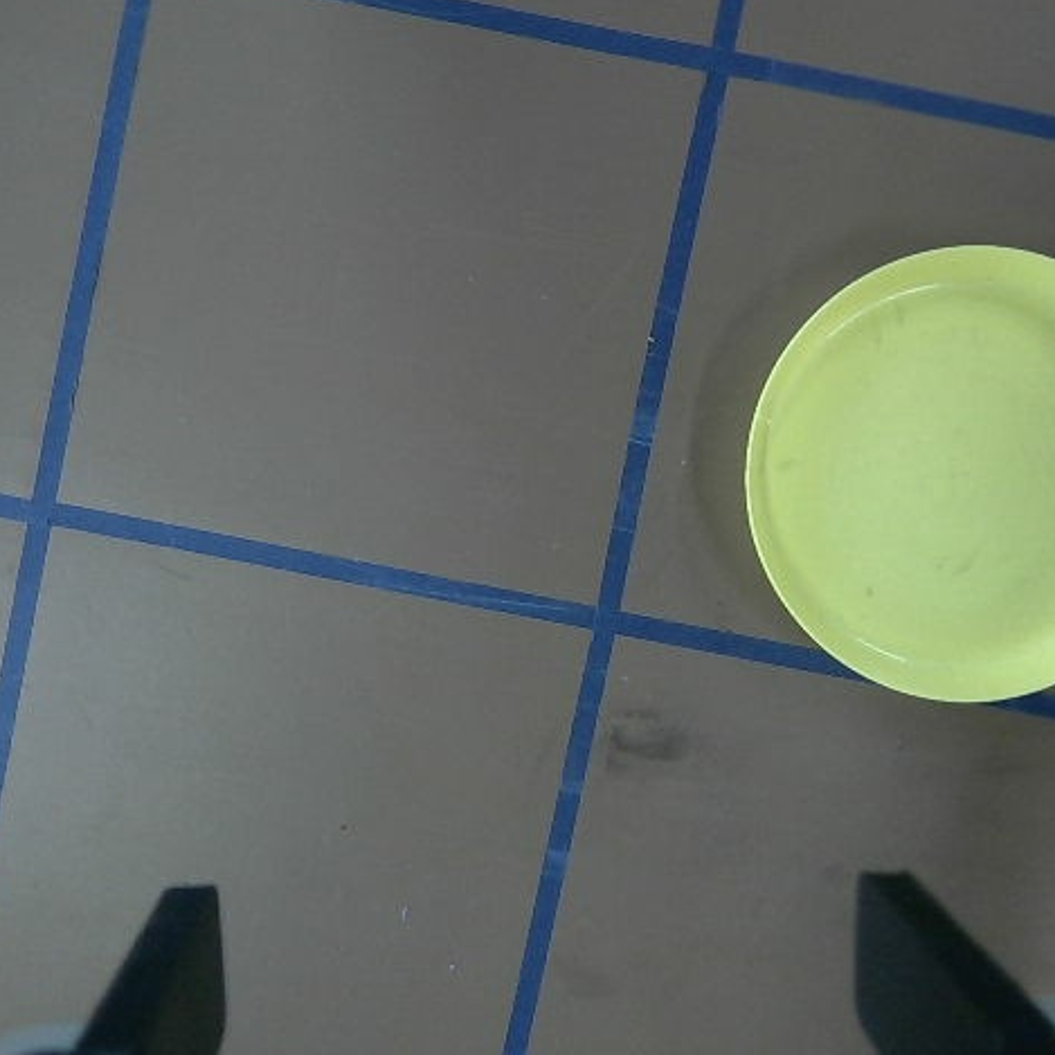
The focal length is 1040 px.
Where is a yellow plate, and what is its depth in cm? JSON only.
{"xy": [959, 437], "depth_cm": 43.6}
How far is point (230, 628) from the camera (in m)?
0.443
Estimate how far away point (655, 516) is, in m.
0.440
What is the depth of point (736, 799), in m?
0.446
